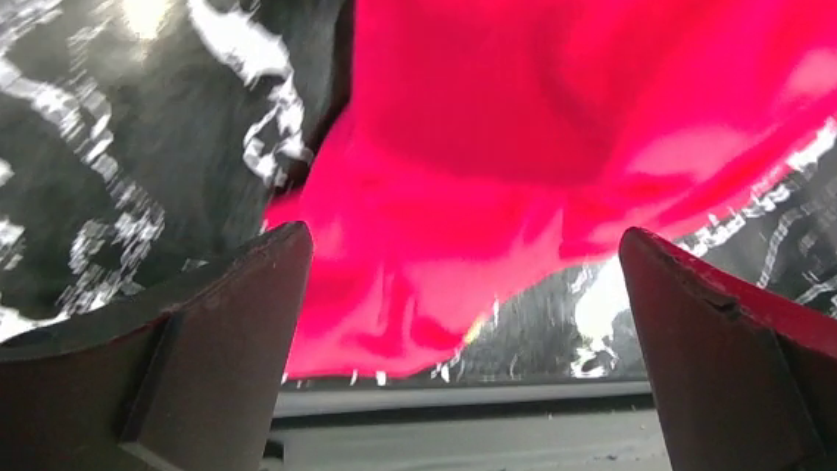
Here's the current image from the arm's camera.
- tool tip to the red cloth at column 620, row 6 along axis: 6.7 cm
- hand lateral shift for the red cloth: right by 4.6 cm
